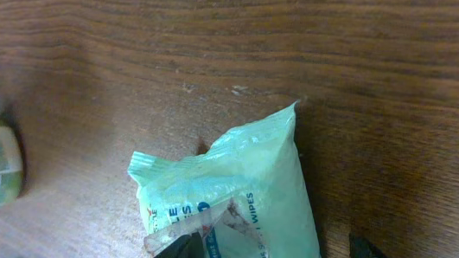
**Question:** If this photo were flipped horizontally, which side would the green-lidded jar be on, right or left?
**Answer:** right

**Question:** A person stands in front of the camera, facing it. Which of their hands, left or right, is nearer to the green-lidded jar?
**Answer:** right

